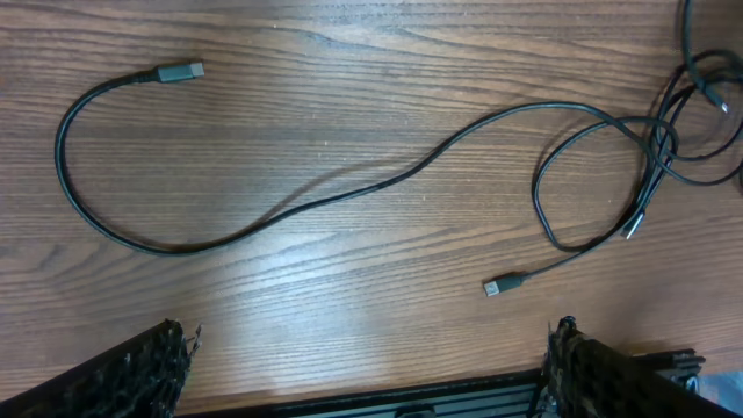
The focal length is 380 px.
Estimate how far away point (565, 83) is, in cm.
31.0
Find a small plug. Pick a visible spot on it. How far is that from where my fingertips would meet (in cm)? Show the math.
Where the fingertips would meet: at (369, 343), depth ≈ 9.5 cm
Small plug: at (506, 282), depth ≈ 38.4 cm
Ahead = object depth − fingertip depth = 38.4 − 9.5 = 28.9 cm
Right of the fingertips ≈ 13.7 cm
Down from the fingertips ≈ 4.1 cm
Distance = √(ahead² + right² + down²) = √(28.9² + 13.7² + 4.1²) = 32.2 cm
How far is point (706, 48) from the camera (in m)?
0.321
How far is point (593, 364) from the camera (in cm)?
7.9
